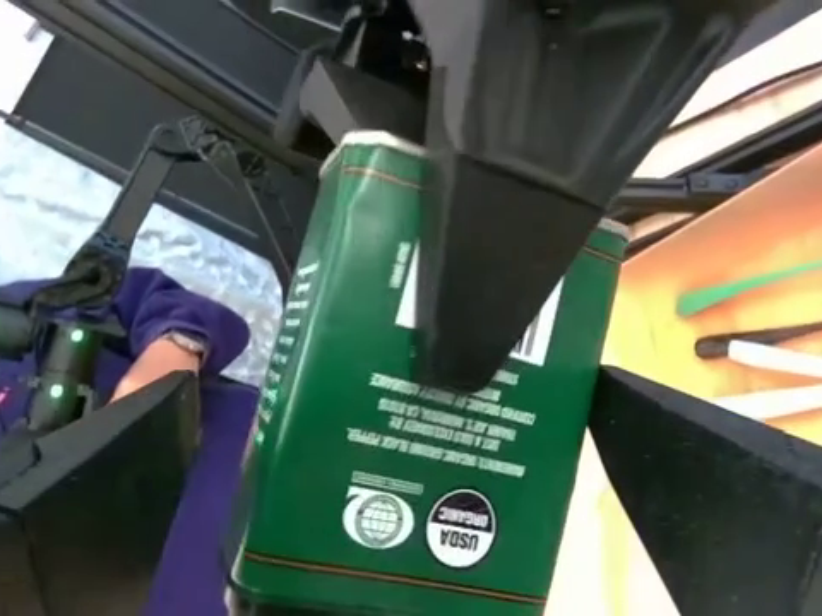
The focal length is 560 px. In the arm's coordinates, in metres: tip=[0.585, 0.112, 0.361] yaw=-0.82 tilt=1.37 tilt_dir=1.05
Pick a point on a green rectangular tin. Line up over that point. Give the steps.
Green rectangular tin: pixel (389, 411)
Spot straight below the gripper: right of the image
Gap right in the image: about 0.011 m (measured parallel to the ground, though from here the point appears left of the landing spot)
Gap up in the image: about -0.016 m
Image right, in the arm's axes = (cos(yaw), sin(yaw)) = (cos(-0.82), sin(-0.82)) = (0.682, -0.731)
Image up, in the arm's axes = (-sin(yaw), cos(yaw)) = (0.731, 0.682)
Move = gap right * image right + gap up * image up = 0.011 * (0.682, -0.731) + (-0.016) * (0.731, 0.682) = (-0.004, -0.019) m
New position = tip + move = (0.585, 0.112) + (-0.004, -0.019) = (0.581, 0.093) m
Distance to move = sqrt((-0.004)^2 + (-0.019)^2) = 0.019 m
Lined up to begin with (within 0.02 m)? 0.019 < 0.02, so yes
